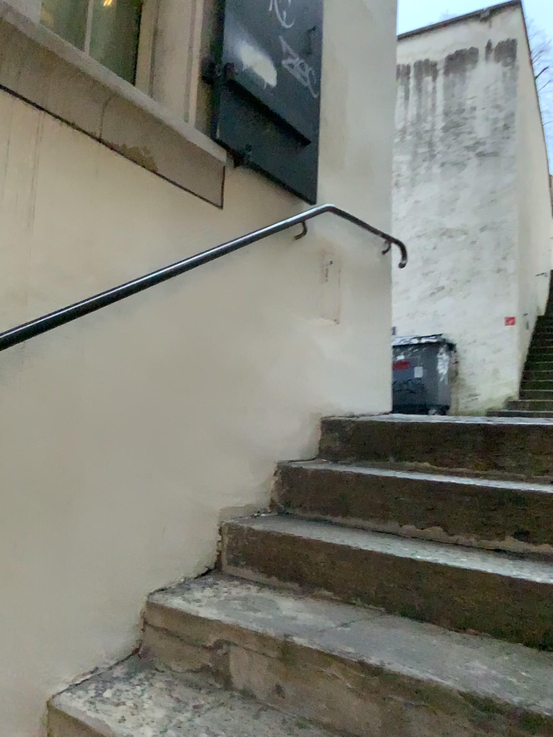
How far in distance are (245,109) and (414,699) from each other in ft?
6.01

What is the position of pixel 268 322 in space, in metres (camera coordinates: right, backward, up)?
(-0.03, -2.28, 0.14)

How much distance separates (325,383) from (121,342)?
3.64ft

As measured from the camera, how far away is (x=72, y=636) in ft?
4.90

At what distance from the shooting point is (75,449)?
152cm

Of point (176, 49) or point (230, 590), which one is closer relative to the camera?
point (230, 590)

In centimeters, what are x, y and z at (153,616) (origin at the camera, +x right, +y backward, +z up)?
(-33, -164, -68)

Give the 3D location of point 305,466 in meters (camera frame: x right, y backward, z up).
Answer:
(0.11, -2.17, -0.37)

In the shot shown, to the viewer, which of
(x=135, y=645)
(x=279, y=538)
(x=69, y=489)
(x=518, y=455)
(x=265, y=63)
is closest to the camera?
(x=69, y=489)

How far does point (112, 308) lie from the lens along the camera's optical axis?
165 cm

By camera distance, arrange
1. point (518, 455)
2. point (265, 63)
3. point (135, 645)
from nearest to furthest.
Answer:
point (135, 645) < point (518, 455) < point (265, 63)

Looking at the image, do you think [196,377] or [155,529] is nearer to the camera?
[155,529]

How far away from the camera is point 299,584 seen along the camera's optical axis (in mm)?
1737

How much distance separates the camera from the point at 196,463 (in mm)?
1917

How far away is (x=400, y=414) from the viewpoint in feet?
7.95

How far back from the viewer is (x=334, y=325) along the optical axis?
2.67 m

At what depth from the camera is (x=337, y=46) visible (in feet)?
8.94

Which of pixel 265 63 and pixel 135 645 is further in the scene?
pixel 265 63

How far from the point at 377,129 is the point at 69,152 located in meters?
2.01

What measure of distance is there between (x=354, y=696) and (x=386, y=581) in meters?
0.36

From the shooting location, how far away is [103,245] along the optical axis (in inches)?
64.5

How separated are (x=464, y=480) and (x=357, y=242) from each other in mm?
1368

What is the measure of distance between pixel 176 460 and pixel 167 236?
679 millimetres
